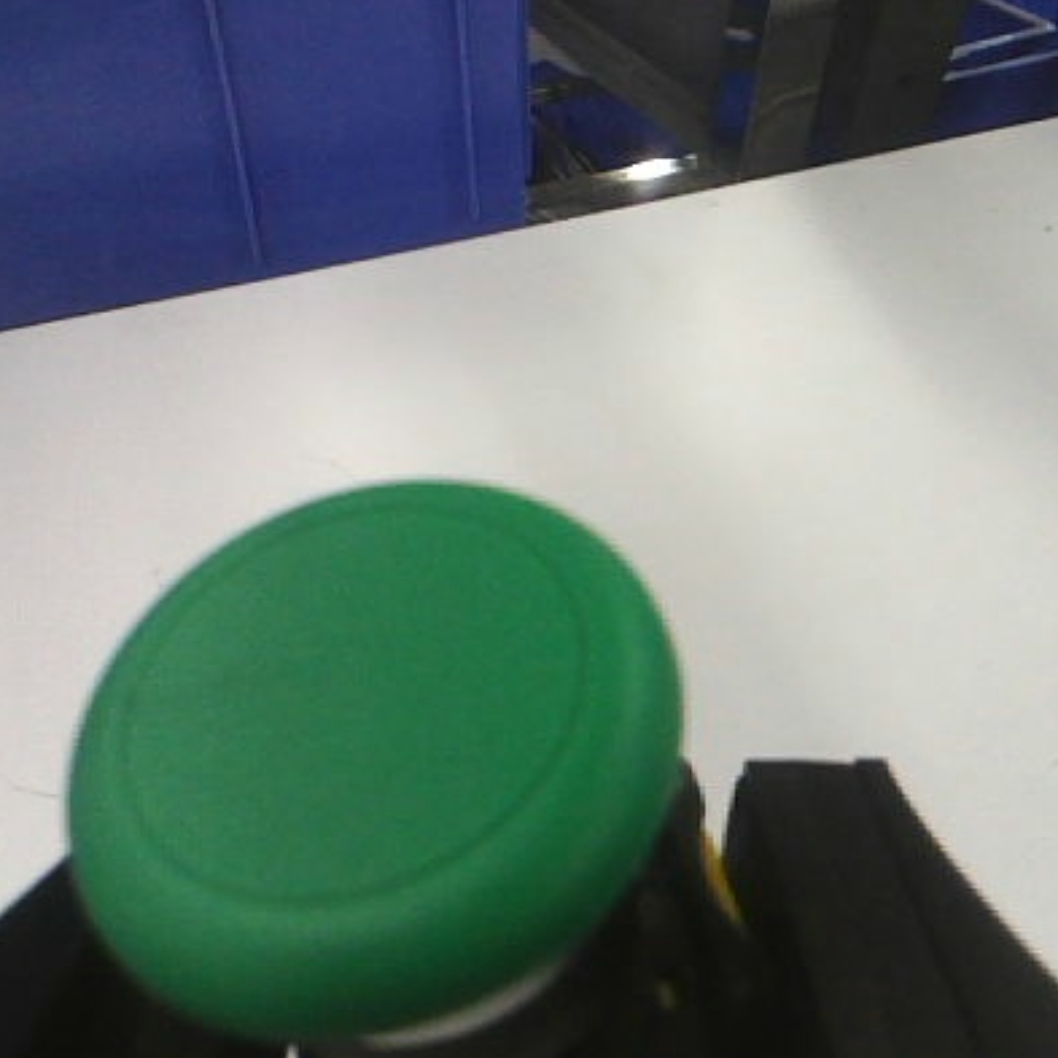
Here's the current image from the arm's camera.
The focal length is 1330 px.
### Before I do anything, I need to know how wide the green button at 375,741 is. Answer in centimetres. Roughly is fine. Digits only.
4

